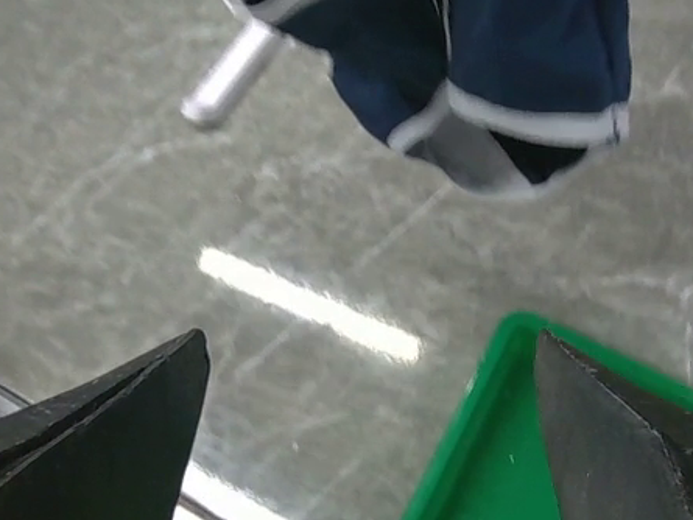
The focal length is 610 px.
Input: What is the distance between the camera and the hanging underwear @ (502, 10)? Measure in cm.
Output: The estimated depth of the hanging underwear @ (502, 10) from the camera is 19.5 cm.
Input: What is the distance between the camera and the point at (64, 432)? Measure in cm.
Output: The estimated depth of the point at (64, 432) from the camera is 8.9 cm.
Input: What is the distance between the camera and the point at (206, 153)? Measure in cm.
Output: The estimated depth of the point at (206, 153) from the camera is 64.0 cm.
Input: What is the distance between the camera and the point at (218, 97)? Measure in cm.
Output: The estimated depth of the point at (218, 97) from the camera is 63.8 cm.
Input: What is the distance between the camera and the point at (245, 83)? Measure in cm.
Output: The estimated depth of the point at (245, 83) from the camera is 65.7 cm.
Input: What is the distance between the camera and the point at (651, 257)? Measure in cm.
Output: The estimated depth of the point at (651, 257) from the camera is 49.6 cm.
